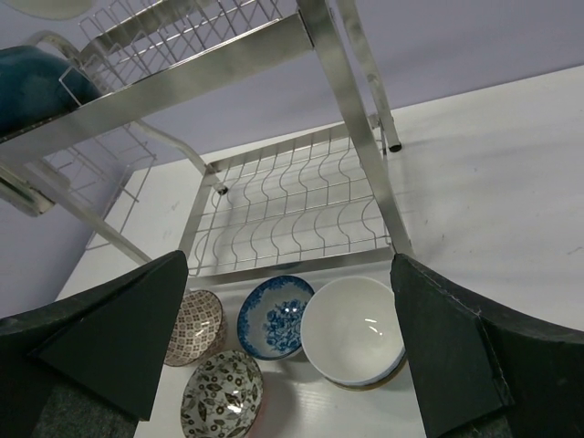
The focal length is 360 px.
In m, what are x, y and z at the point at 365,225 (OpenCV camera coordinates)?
(0.105, 0.015, 0.567)

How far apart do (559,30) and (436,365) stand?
68.4 centimetres

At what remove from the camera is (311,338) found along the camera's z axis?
0.408 m

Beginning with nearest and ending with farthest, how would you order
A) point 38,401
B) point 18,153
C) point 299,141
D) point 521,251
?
point 38,401 → point 18,153 → point 521,251 → point 299,141

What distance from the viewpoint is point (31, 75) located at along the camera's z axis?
32.5 centimetres

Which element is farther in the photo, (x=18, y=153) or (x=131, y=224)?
(x=131, y=224)

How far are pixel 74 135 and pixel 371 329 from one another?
385 millimetres

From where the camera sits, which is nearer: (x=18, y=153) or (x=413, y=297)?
(x=413, y=297)

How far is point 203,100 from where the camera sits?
0.795m

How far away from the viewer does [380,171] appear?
0.363 meters

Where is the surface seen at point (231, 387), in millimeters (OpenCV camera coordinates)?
(-93, 234, 484)

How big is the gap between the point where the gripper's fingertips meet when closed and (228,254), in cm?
53.4

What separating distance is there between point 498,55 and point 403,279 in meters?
0.638

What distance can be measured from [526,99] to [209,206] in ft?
2.083

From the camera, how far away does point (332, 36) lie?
263mm

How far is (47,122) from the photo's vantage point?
0.342 meters

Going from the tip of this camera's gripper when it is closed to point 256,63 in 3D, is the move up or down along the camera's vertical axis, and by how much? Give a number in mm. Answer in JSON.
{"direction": "up", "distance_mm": 138}

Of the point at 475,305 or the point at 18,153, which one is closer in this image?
the point at 475,305

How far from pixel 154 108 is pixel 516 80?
2.044 feet

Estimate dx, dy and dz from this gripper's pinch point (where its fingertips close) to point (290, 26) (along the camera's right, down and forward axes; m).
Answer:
(-0.001, -0.156, 0.107)

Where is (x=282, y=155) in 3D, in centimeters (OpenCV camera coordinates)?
(-3.7, -13.3, 78.0)

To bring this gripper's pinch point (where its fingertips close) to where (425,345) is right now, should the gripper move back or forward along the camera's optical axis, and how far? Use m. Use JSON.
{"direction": "back", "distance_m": 0.043}

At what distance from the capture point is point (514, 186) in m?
0.507

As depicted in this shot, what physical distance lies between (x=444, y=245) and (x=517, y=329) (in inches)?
17.90

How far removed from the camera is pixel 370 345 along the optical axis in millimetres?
419

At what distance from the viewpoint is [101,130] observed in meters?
0.343

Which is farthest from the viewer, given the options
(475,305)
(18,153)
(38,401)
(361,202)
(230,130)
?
(230,130)
